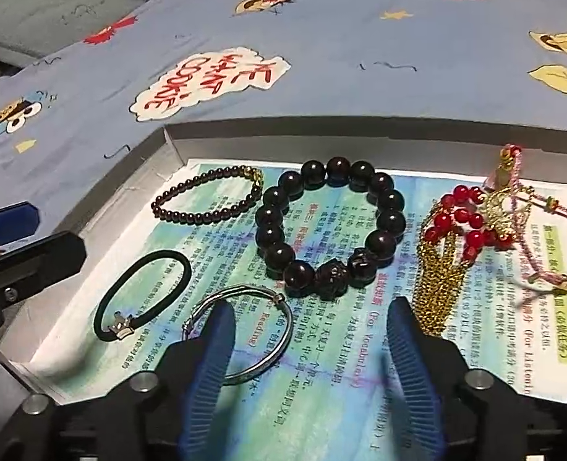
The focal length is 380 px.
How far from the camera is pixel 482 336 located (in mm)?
132

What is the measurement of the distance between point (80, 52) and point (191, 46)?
24.4 centimetres

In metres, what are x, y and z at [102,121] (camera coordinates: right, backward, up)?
(-0.185, -0.344, 0.108)

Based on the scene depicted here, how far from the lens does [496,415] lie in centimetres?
6.1

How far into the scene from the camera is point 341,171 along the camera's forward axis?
0.691 feet

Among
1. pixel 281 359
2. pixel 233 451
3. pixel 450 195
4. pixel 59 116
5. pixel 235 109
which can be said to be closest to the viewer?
pixel 233 451

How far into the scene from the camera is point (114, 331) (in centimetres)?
16.8

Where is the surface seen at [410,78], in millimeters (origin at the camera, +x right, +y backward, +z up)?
(106, -290, 128)

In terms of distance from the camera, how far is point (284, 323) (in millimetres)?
158

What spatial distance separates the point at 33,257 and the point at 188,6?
26.45 inches

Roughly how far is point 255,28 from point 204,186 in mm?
325

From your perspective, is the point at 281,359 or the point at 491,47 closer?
the point at 281,359

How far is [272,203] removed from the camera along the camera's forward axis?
7.98 inches

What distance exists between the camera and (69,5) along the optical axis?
0.638 m

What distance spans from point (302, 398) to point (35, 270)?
11.3cm

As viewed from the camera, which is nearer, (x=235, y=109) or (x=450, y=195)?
(x=450, y=195)

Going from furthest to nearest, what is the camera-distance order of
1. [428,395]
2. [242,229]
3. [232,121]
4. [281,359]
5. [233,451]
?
[232,121] > [242,229] > [281,359] > [233,451] > [428,395]

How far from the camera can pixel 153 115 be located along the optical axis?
0.328 m

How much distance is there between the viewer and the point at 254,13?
1.712 ft

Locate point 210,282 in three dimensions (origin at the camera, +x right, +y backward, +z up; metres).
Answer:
(-0.036, -0.183, -0.025)

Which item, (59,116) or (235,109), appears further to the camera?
(59,116)

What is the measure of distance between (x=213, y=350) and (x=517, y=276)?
0.132 m

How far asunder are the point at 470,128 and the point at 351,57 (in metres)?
0.202
